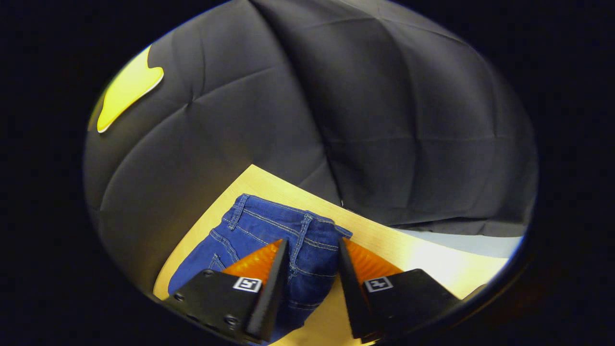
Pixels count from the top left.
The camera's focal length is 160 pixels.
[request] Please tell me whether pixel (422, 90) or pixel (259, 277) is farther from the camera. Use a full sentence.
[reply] Comparing how far pixel (422, 90) and pixel (259, 277) are from the camera, the farther is pixel (422, 90).
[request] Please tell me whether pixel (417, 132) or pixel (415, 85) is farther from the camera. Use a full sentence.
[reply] Comparing how far pixel (417, 132) and pixel (415, 85) are from the camera, the farther is pixel (417, 132).
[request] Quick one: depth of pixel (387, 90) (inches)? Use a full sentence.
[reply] In this image, the depth of pixel (387, 90) is roughly 12.5 in.
